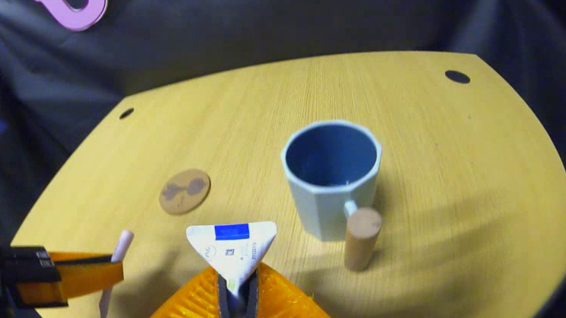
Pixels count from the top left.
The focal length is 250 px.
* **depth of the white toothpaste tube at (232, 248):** 120 mm
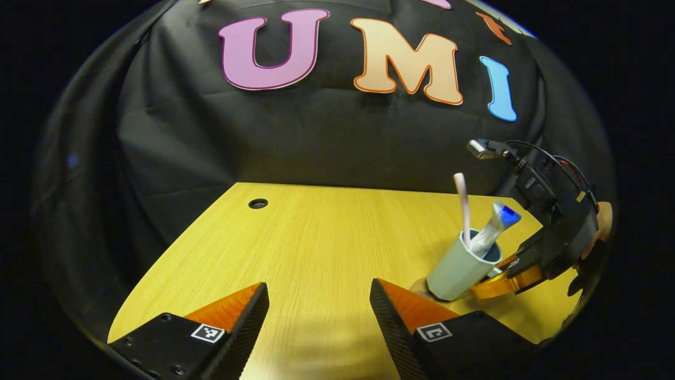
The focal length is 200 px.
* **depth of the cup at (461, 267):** 222 mm
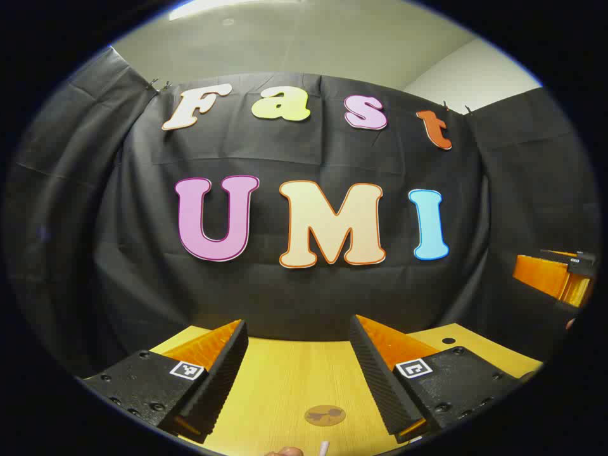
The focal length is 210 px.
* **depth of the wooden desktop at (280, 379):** 415 mm
